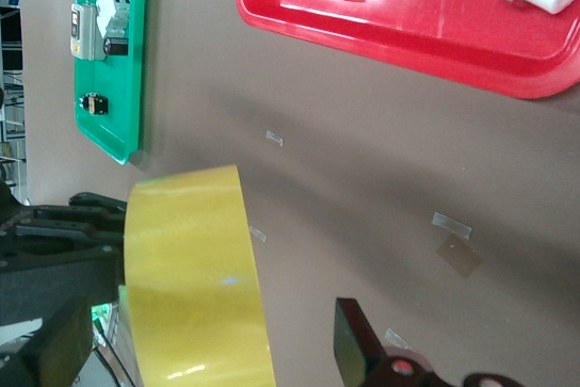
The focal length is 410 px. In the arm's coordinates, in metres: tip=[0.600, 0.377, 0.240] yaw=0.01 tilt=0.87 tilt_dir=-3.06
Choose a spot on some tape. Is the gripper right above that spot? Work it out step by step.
Tape: pixel (195, 272)
Where the gripper would land: (468, 194)
Gap right in the picture ~ -0.026 m
Gap up in the picture ~ 0.003 m
Picture right, in the arm's axes = (cos(yaw), sin(yaw)) = (cos(0.01), sin(0.01)) = (1.000, 0.010)
Picture up, in the arm's axes = (-sin(yaw), cos(yaw)) = (-0.010, 1.000)
Move = gap right * picture right + gap up * picture up = -0.026 * (1.000, 0.010) + 0.003 * (-0.010, 1.000) = (-0.026, 0.003) m
Goal = tip + move = (0.600, 0.377) + (-0.026, 0.003) = (0.574, 0.380) m
Length of the move = sqrt((-0.026)**2 + 0.003**2) = 0.026 m
Lined up (within 0.02 m)? 0.026 >= 0.02, so no
